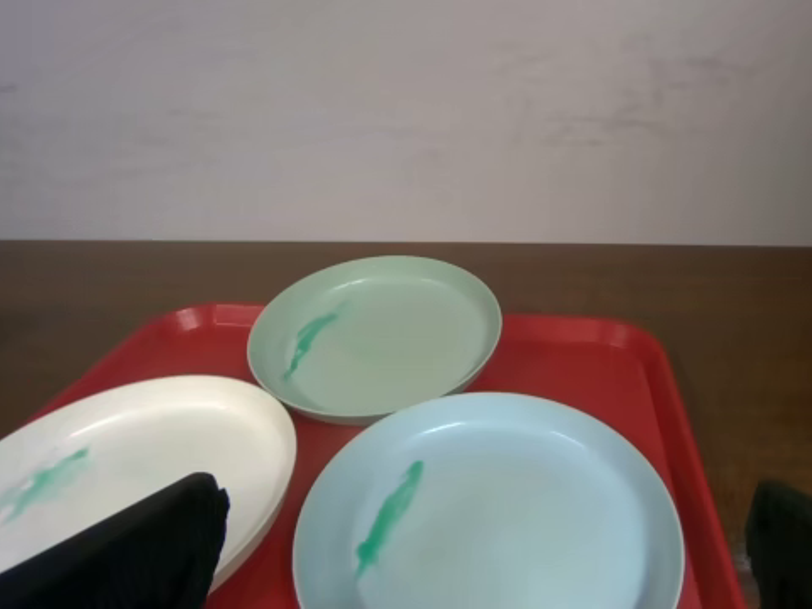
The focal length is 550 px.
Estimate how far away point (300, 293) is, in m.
0.448
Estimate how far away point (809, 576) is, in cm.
7.7
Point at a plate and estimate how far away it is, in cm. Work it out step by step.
Pixel: (489, 506)
Edges: (307, 500), (670, 500)
Size in pixels = 670 − 307 = 363 px
Real size ≈ 18.7 cm
Depth = focal length × real size ÷ size in pixels = 550 × 18.7 ÷ 363 = 28.3 cm
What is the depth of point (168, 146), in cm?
58.7
